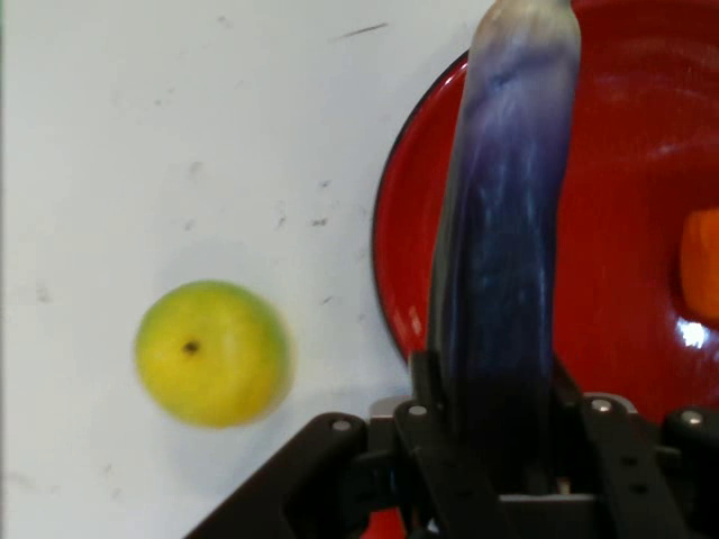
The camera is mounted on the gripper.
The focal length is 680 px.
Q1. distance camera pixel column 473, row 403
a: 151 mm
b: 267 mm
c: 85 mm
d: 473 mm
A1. a

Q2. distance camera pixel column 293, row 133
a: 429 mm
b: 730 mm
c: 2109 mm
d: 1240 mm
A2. a

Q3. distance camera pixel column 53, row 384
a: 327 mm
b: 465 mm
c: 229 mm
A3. b

